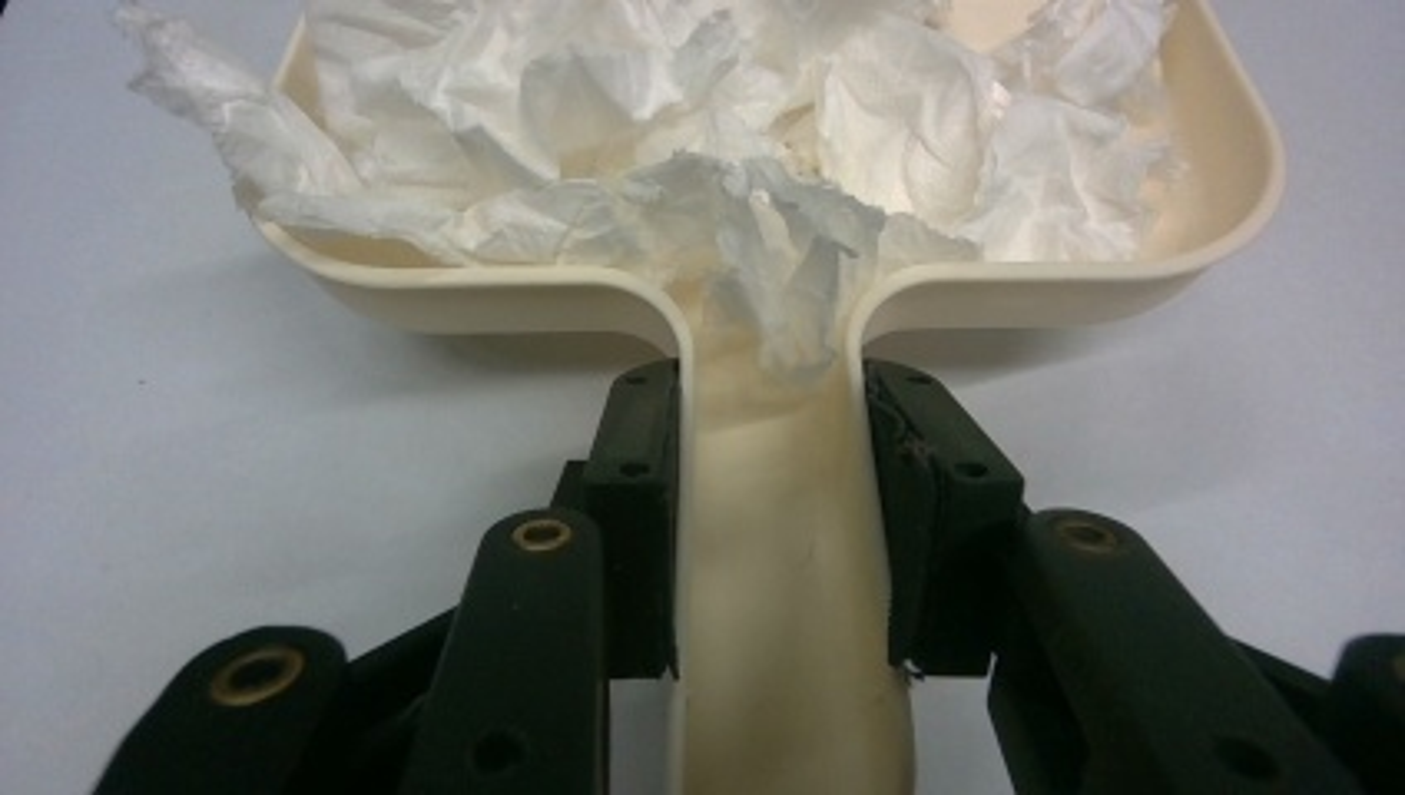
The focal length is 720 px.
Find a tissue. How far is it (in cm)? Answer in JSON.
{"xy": [690, 117], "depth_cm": 11.7}
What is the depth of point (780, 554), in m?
0.090
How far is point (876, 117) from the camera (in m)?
0.124
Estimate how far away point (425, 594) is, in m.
0.128
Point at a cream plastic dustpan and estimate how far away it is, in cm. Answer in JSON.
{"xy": [793, 723], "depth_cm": 8.0}
